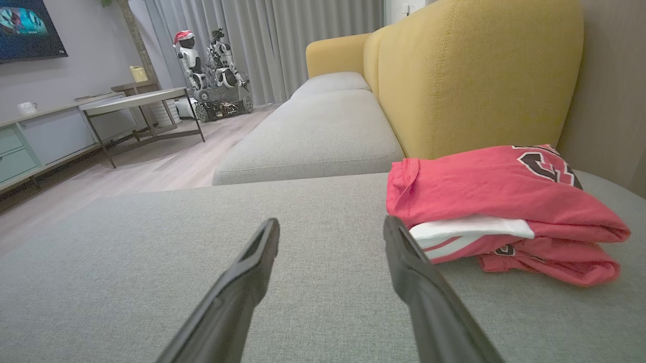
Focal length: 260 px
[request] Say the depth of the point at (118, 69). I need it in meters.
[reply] 2.893 m
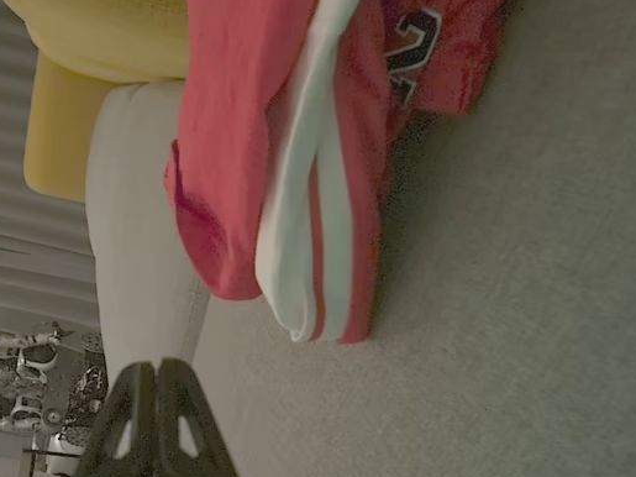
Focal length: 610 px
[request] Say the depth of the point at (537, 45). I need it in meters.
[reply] 0.205 m
